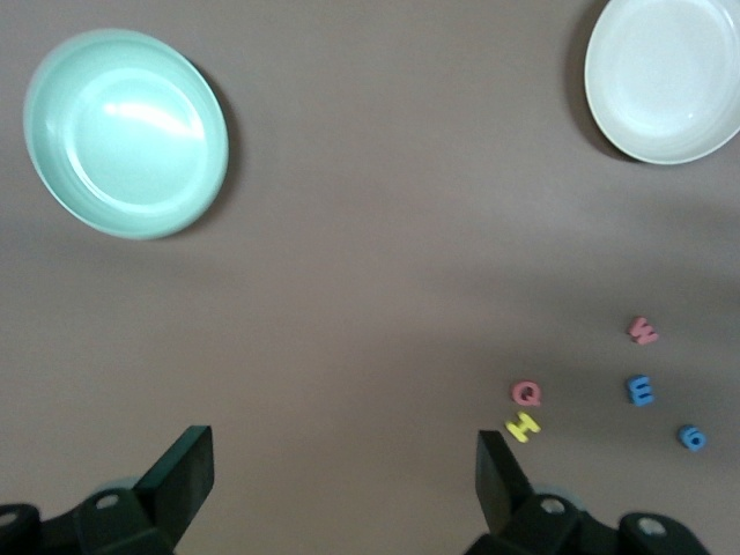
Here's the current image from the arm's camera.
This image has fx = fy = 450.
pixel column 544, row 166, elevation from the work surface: 0.00 m.
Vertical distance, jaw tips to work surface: 0.36 m.
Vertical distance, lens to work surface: 0.51 m.
